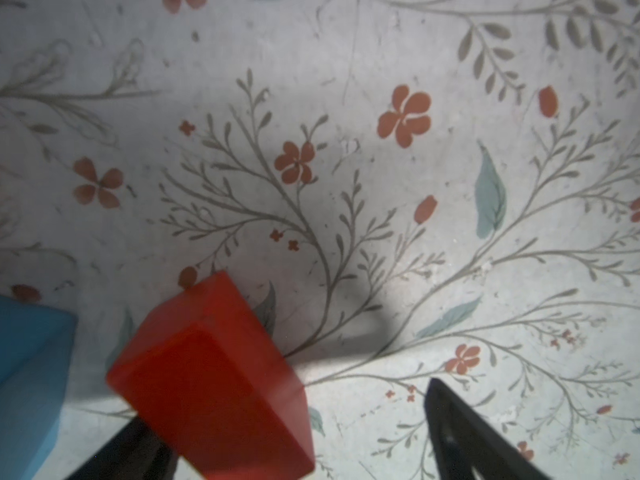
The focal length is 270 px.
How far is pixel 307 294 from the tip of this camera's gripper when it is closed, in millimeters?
32

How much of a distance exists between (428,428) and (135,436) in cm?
9.1

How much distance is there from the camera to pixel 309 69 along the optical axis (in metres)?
0.075

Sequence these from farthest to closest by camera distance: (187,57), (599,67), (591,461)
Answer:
(591,461), (599,67), (187,57)

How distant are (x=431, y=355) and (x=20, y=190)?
0.489 ft

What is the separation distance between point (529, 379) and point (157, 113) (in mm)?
177

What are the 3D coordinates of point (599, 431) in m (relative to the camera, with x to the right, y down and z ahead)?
(0.146, 0.094, 0.149)

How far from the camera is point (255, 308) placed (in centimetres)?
9.4

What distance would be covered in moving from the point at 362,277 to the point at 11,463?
0.378 feet

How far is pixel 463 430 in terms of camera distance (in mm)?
75

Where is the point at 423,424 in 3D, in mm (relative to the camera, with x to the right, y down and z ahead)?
(47, 79, 126)

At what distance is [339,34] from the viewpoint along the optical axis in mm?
74

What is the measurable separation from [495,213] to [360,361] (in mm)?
72

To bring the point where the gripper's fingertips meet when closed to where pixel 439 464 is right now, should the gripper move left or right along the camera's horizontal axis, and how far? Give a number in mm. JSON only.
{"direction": "right", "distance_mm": 43}

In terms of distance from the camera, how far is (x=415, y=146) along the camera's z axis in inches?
3.43

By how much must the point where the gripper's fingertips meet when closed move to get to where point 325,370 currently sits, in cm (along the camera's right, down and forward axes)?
(0.7, -0.2, 1.2)

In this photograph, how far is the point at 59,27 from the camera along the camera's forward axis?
0.062 meters

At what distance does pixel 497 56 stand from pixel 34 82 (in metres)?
0.128

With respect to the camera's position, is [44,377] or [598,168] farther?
[598,168]

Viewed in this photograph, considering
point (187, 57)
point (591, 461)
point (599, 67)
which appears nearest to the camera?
point (187, 57)

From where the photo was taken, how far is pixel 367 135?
83 millimetres

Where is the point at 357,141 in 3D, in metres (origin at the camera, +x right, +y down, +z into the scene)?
(0.011, -0.028, 0.083)

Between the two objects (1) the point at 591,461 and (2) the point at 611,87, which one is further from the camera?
(1) the point at 591,461

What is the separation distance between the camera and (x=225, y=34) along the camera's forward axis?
69 millimetres

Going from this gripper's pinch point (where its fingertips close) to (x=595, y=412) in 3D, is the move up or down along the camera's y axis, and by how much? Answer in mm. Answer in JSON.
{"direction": "down", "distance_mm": 31}

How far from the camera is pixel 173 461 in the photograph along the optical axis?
82 mm

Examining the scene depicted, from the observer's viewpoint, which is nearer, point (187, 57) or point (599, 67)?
point (187, 57)
